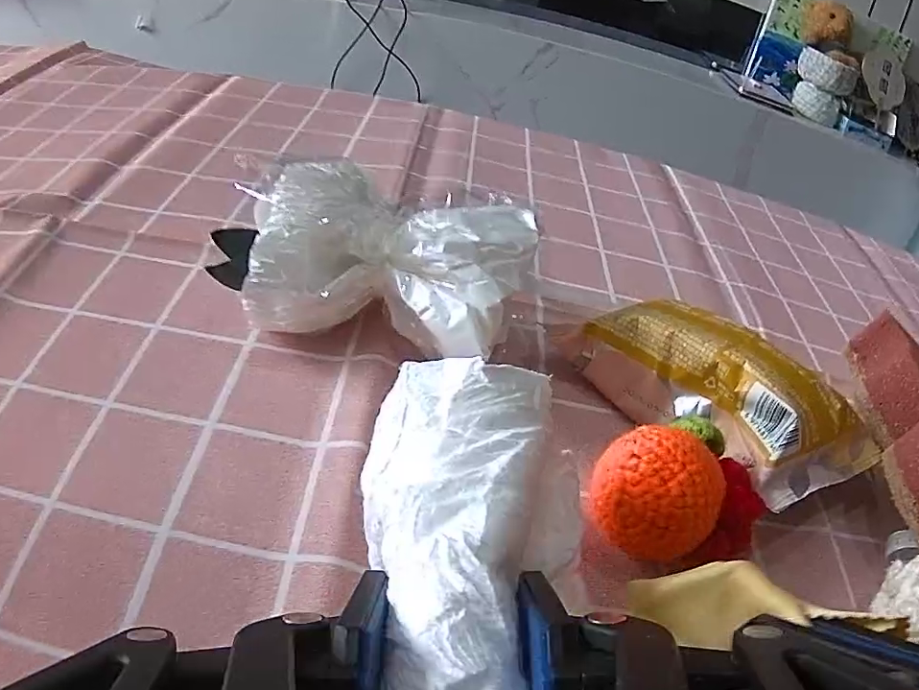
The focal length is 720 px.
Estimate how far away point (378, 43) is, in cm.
134.2
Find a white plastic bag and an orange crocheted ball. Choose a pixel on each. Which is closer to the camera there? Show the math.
White plastic bag: at (332, 248), depth ≈ 24.7 cm
Orange crocheted ball: at (657, 487), depth ≈ 20.9 cm
Compare the depths: 20.9 < 24.7
Closer: orange crocheted ball
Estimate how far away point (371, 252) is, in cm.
25.4
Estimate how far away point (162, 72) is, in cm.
49.8
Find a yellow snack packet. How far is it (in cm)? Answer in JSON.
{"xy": [662, 361], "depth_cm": 26.5}
